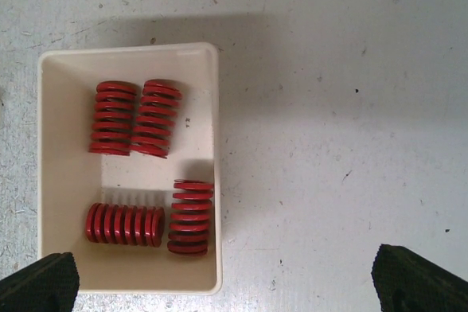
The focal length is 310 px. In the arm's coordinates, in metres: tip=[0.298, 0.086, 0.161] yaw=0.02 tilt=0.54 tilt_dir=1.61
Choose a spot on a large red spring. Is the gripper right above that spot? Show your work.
Large red spring: at (115, 97)
Spot straight below the gripper: (223, 225)
Offset right in the image ≈ -0.077 m
Offset up in the image ≈ 0.087 m
Image right, in the arm's axes = (cos(yaw), sin(yaw)) = (cos(0.02), sin(0.02)) = (1.000, 0.020)
Image up, in the arm's axes = (-sin(yaw), cos(yaw)) = (-0.020, 1.000)
Move = offset right · image right + offset up · image up = -0.077 · (1.000, 0.020) + 0.087 · (-0.020, 1.000) = (-0.079, 0.085) m
Goal = tip + move = (0.298, 0.086) + (-0.079, 0.085) = (0.219, 0.171) m
Length of the move = √((-0.079)² + 0.085²) = 0.116 m
Lined up (within 0.02 m)? 0.116 ≥ 0.02, so no
